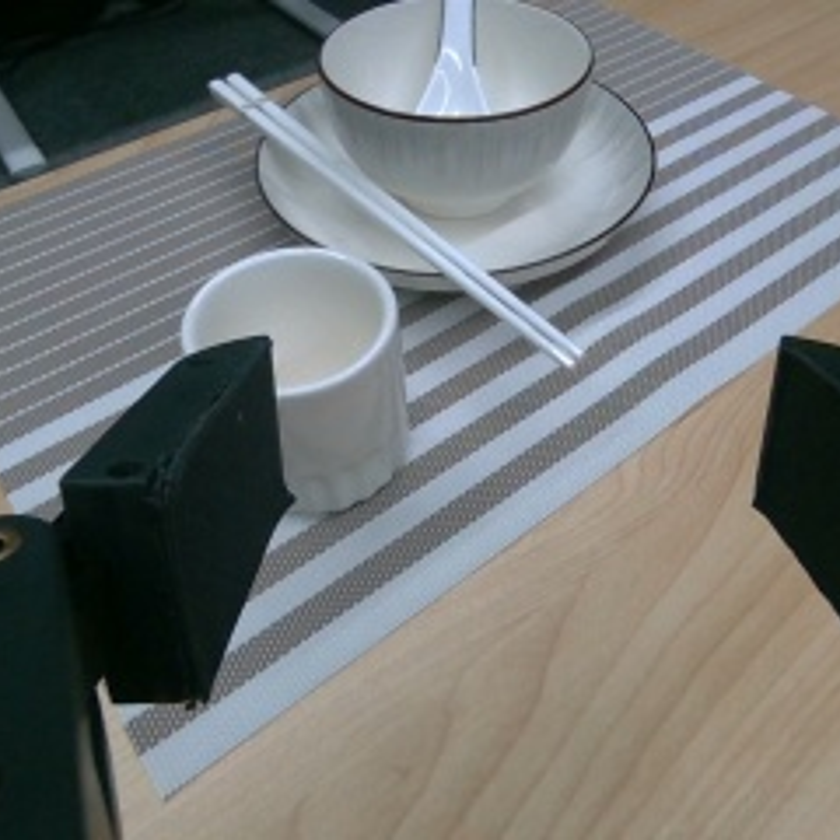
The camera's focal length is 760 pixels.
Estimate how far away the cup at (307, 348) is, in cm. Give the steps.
True span ≈ 8.4 cm
Opposite edges: (248, 261), (391, 473)
Apparent span = √((391 − 248)² + (473 − 261)²) = 256 px
Distance from the camera = focal length × true span / apparent span = 760 × 8.4 / 256 = 24.9 cm
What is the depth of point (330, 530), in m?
0.260
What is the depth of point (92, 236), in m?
0.360
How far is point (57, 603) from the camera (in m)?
0.063
